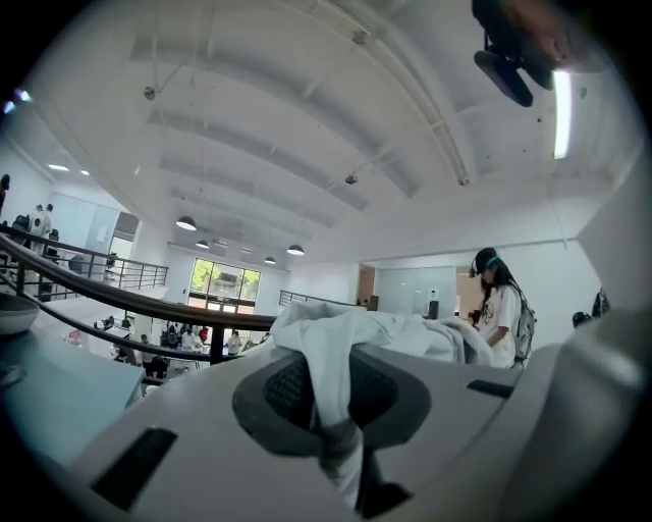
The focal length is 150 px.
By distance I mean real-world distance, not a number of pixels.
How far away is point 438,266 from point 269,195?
5.142 metres

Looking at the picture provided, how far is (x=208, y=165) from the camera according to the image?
2806 millimetres

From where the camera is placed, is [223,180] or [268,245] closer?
[223,180]

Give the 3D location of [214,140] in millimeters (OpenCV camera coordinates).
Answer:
(-2083, -2341, 2053)

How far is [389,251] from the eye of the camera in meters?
3.333

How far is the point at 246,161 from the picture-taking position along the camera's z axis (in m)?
2.774

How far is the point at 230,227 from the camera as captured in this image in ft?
18.250

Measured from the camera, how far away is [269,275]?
22.705 ft

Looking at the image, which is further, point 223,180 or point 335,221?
point 335,221

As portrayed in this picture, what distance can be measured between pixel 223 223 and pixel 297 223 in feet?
9.838

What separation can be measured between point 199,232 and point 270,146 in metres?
5.235

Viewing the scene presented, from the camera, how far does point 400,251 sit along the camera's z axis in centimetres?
309.5

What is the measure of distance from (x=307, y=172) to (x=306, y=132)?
39.29 inches

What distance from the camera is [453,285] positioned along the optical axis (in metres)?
3.346

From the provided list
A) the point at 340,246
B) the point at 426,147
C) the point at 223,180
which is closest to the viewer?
the point at 426,147

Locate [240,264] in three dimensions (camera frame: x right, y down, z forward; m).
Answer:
(-3.769, 0.031, 6.414)

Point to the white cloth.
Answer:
[331, 352]

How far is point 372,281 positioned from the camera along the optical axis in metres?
5.361
